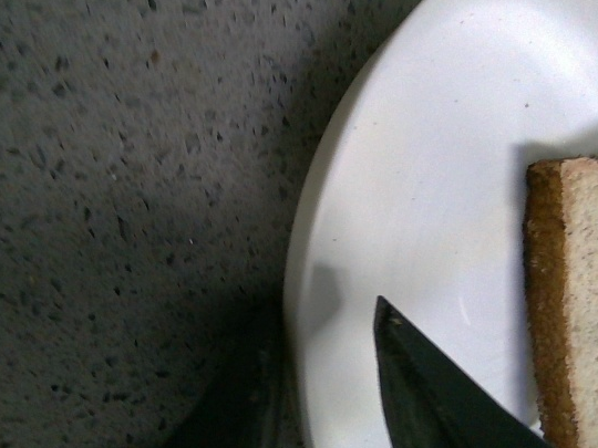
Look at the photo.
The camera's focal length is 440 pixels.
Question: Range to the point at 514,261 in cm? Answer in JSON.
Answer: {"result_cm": 13.8}

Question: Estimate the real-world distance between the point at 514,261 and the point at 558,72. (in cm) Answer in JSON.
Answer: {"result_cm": 6.1}

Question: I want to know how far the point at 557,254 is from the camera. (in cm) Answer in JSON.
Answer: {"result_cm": 12.7}

